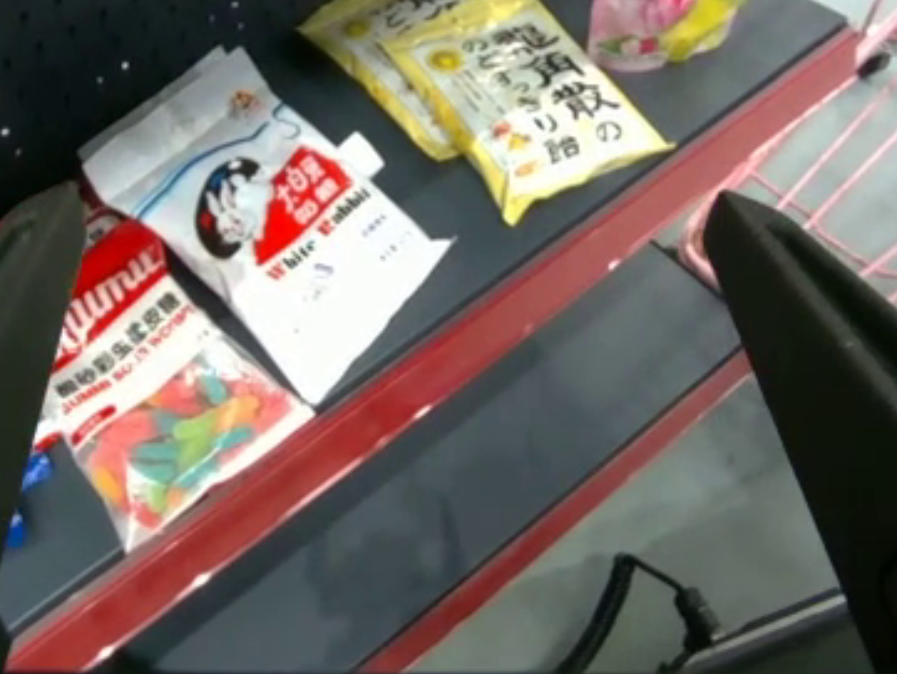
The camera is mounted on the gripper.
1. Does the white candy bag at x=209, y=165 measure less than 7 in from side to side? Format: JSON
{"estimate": true}
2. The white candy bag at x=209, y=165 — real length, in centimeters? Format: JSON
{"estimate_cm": 22.2}
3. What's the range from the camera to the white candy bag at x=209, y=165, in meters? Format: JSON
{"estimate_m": 0.539}
